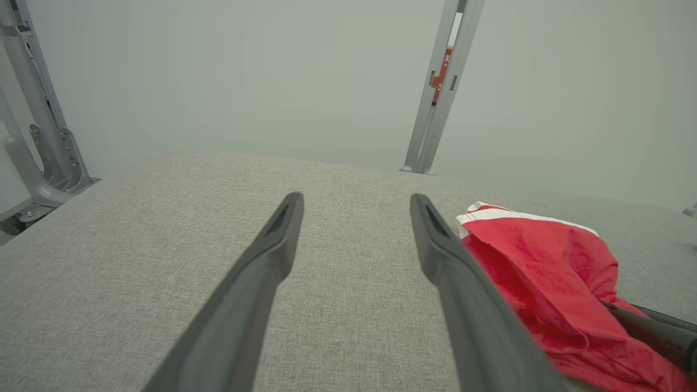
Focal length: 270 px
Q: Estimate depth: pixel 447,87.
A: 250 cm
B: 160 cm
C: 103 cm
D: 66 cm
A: D
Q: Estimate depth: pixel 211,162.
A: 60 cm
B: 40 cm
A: B
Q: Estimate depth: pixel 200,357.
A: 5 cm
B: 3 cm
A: A
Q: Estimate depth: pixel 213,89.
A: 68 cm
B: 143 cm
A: A
